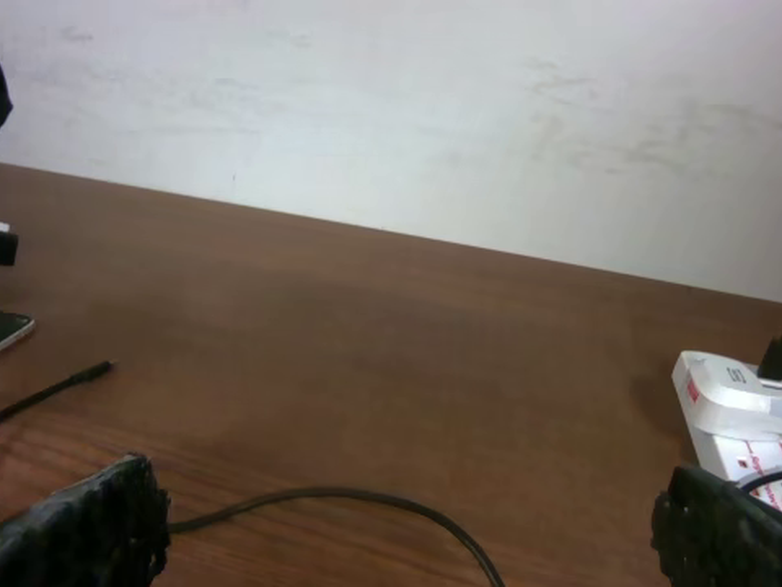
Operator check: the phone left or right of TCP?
left
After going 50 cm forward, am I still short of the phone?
No
